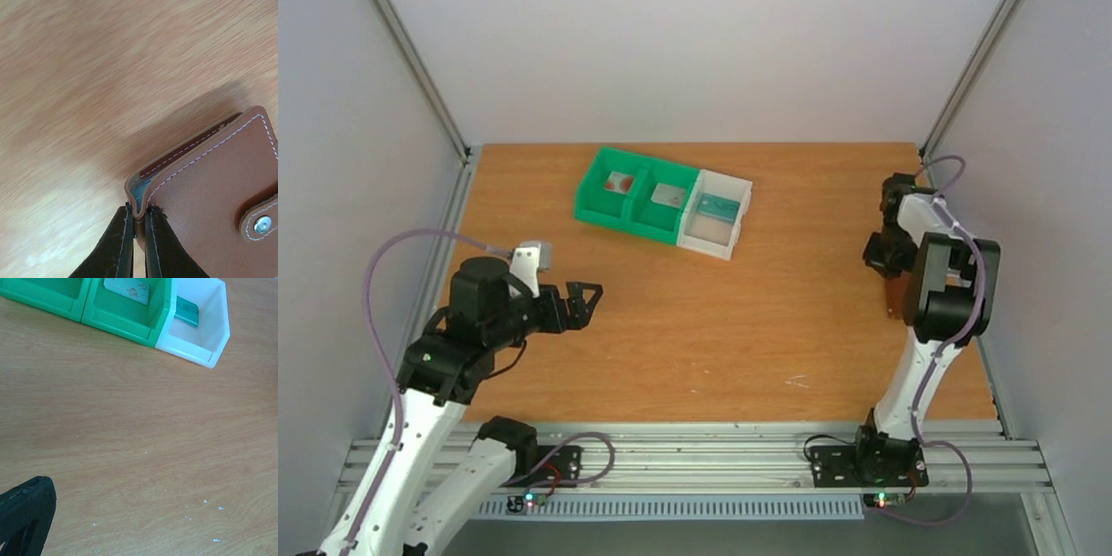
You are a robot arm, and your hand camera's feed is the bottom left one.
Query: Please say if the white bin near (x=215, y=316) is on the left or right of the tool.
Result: Right, I think.
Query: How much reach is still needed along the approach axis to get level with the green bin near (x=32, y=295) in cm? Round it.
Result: That'd be 31 centimetres.
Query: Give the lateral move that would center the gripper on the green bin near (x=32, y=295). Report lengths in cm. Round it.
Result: 20 centimetres left or so.
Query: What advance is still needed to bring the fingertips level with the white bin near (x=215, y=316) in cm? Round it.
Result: 43 centimetres in the pointing direction.
